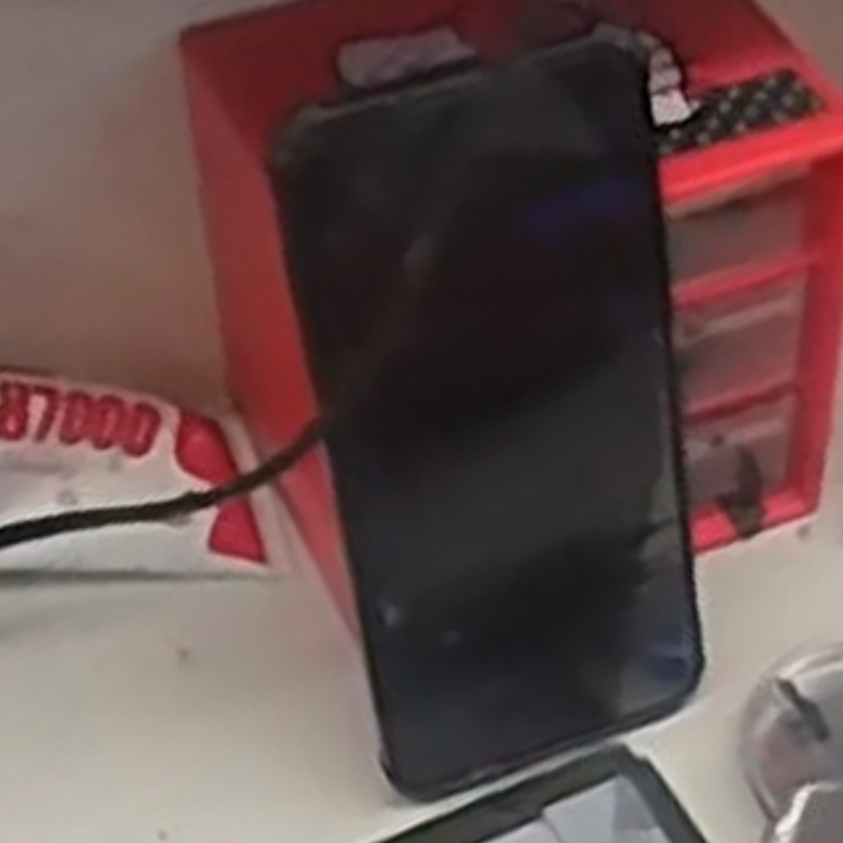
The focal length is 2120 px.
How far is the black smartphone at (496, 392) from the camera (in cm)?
44.0
